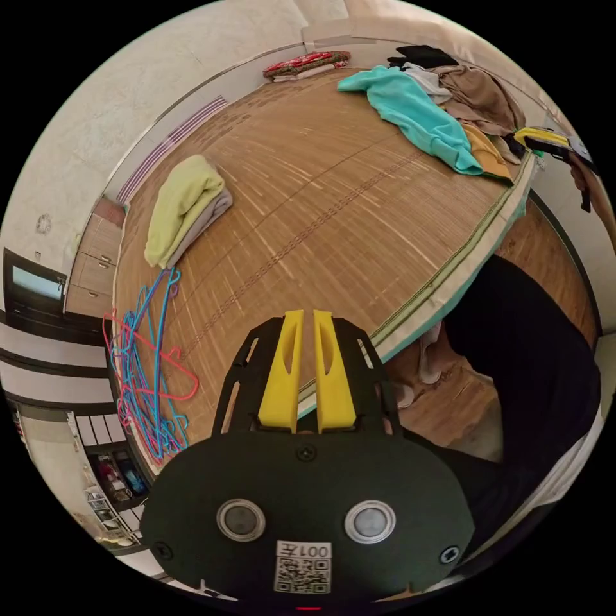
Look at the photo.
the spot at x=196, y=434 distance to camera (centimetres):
26.1
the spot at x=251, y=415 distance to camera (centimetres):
6.2
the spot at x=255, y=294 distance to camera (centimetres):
26.4
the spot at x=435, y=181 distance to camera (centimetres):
20.8
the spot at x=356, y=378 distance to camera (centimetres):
7.7
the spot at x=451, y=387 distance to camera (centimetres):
56.8
